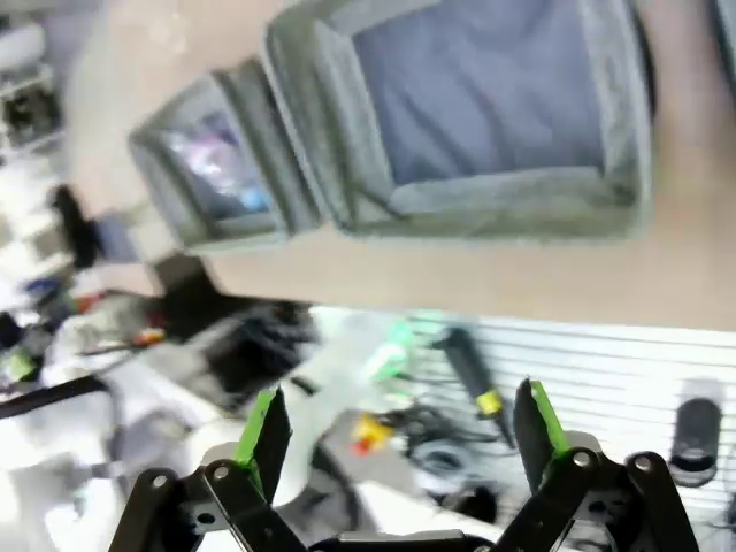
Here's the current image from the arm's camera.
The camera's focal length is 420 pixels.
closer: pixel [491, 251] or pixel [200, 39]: Pixel [491, 251].
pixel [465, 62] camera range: 30.3 centimetres.
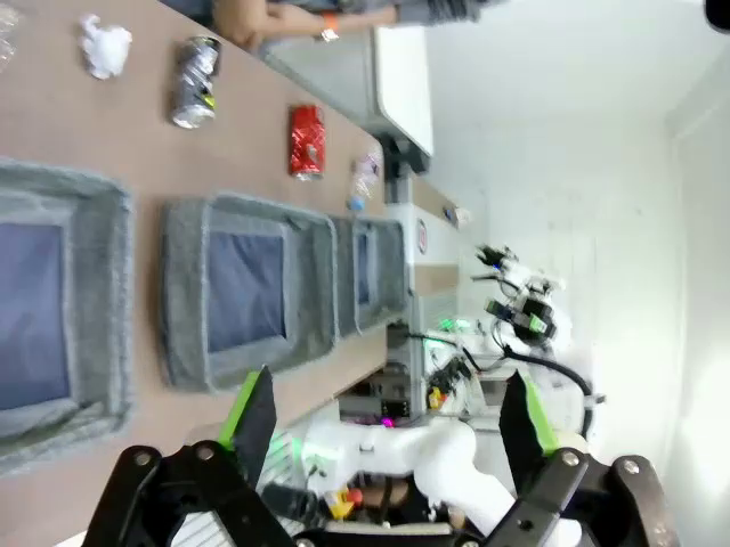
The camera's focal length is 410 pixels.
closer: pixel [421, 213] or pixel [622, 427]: Pixel [421, 213].
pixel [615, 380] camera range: 308.9 centimetres.
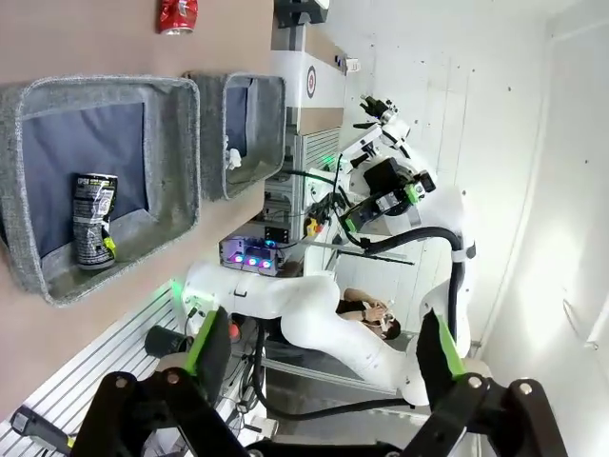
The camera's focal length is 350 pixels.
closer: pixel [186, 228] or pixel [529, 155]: Pixel [186, 228].
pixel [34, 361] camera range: 30.4 centimetres.
